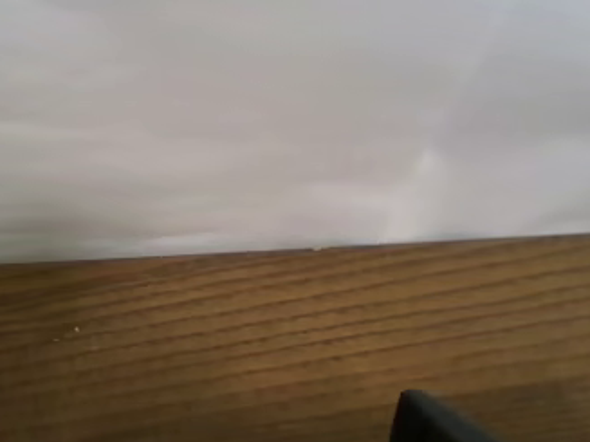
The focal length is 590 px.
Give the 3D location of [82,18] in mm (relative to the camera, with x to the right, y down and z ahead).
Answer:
(-69, -66, 181)

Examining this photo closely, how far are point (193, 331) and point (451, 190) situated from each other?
0.138m

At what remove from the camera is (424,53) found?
23.0 cm

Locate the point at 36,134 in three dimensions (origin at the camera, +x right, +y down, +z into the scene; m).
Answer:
(-0.097, -0.033, 0.207)

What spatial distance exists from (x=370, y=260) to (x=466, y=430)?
0.698 ft

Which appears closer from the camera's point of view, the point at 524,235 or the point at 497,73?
the point at 497,73

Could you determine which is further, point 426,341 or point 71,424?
point 426,341

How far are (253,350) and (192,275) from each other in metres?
0.047

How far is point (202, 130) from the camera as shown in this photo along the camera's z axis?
0.228m

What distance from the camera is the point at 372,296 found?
0.927 feet

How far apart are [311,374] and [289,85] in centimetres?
11.7

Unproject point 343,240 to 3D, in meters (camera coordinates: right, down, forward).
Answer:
(0.022, 0.010, 0.300)

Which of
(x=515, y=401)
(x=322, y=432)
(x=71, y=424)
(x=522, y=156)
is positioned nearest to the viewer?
(x=71, y=424)

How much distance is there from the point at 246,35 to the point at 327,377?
139 mm

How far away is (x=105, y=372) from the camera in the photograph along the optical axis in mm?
226

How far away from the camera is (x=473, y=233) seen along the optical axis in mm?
322

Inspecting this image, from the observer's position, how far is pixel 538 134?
0.280 metres

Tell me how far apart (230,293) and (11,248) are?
0.334ft

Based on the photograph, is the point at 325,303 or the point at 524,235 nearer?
the point at 325,303

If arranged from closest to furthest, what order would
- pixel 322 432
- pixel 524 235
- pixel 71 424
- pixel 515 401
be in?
1. pixel 71 424
2. pixel 322 432
3. pixel 515 401
4. pixel 524 235

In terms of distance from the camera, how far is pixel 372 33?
8.55 inches

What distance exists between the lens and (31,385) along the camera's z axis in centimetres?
21.6

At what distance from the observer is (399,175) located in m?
0.276
